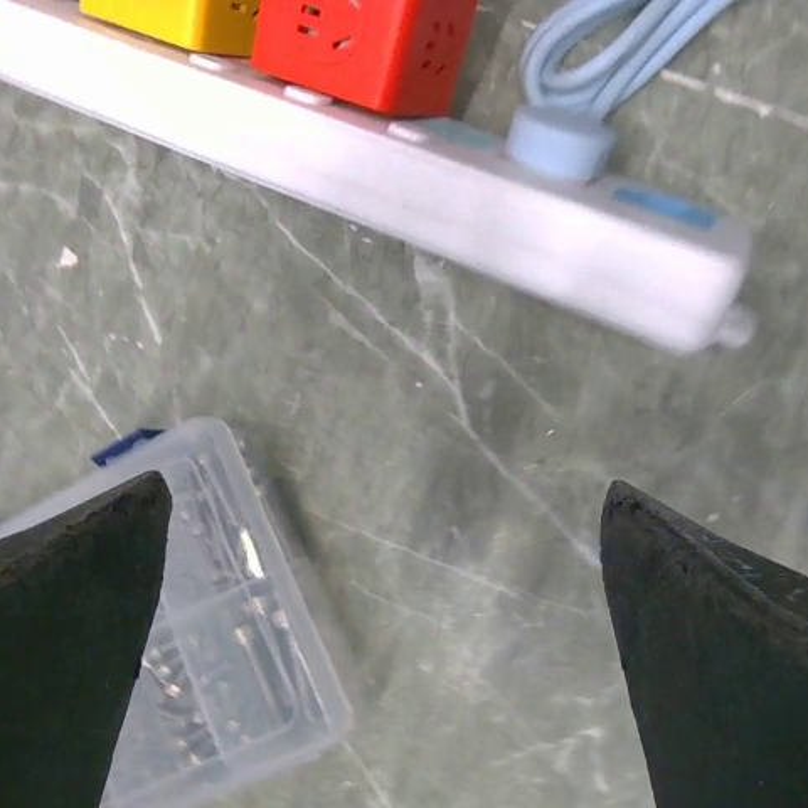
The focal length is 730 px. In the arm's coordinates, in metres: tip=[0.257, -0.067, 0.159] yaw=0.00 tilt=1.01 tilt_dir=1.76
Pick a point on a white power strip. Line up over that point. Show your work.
White power strip: pixel (637, 260)
Where the gripper would land: (504, 487)
Error right in the image ≈ 0.052 m
Error up in the image ≈ 0.066 m
Image right, in the arm's axes = (cos(yaw), sin(yaw)) = (cos(0.00), sin(0.00)) = (1.000, 0.000)
Image up, in the arm's axes = (-sin(yaw), cos(yaw)) = (0.000, 1.000)
Move = error right × image right + error up × image up = 0.052 × (1.000, 0.000) + 0.066 × (0.000, 1.000) = (0.052, 0.066) m
Goal = tip + move = (0.257, -0.067) + (0.052, 0.066) = (0.309, -0.001) m
Length of the move = √(0.052² + 0.066²) = 0.084 m
Lined up already (within 0.02 m)? 0.084 ≥ 0.02, so no
